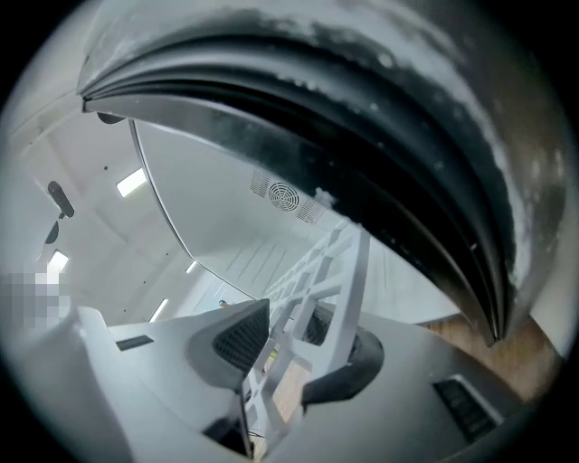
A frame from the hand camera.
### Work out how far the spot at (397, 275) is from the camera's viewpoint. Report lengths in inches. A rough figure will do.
About 8 inches.

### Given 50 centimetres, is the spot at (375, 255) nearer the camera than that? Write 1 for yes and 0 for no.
1

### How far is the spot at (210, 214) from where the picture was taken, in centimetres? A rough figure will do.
About 31 centimetres.

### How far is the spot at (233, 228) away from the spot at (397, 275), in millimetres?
About 442 millimetres.

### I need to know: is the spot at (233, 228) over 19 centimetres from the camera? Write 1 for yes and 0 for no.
1

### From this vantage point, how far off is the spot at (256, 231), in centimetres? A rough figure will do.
About 45 centimetres.

